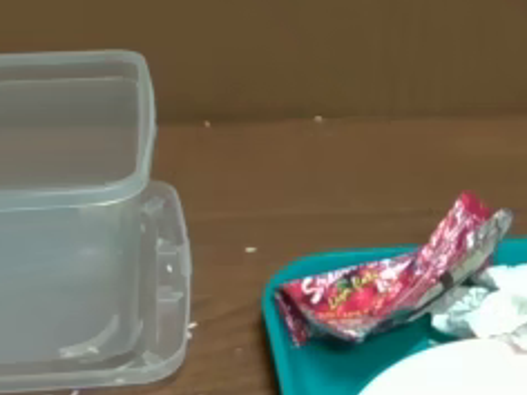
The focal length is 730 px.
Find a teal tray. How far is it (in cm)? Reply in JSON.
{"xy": [324, 369], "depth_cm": 34.9}
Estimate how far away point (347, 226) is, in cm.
46.9
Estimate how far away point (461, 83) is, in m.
0.615
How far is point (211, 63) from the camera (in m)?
0.594
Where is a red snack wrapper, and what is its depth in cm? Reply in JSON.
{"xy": [342, 304], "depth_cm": 36.5}
